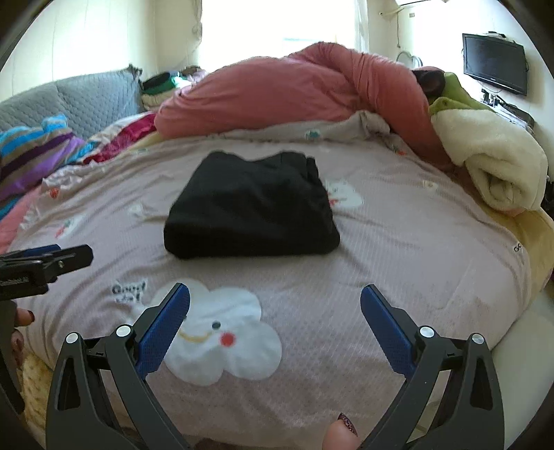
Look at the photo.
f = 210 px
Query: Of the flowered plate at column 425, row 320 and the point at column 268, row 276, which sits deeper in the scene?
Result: I can't see the flowered plate here.
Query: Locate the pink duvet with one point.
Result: column 294, row 93
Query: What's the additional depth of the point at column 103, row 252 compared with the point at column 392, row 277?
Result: 2.0in.
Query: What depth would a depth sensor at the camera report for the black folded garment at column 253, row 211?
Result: 9.1in.
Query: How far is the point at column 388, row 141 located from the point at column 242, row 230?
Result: 21.3in.
